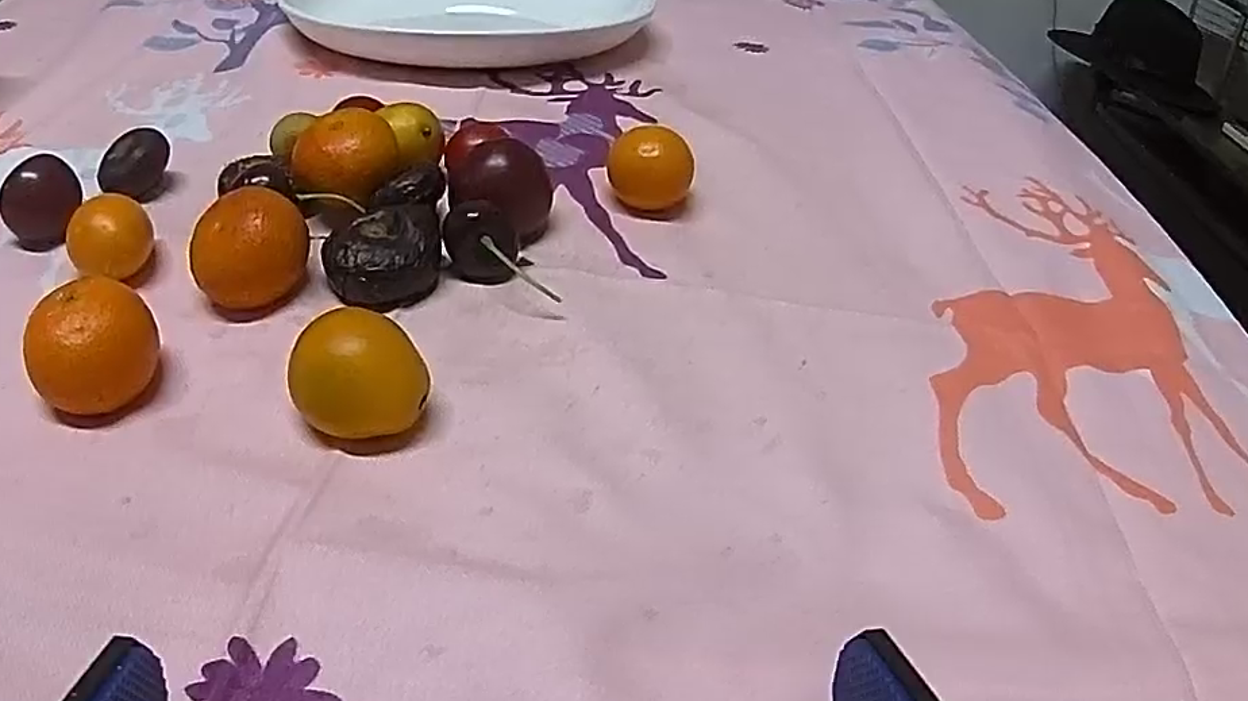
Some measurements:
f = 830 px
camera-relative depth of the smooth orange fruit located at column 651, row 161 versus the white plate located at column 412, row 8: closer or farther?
Closer
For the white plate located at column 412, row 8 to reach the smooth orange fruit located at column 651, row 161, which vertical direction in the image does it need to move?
Down
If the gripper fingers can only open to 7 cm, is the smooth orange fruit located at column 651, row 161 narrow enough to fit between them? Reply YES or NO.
YES
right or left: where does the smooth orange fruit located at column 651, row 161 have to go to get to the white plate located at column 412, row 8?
Left
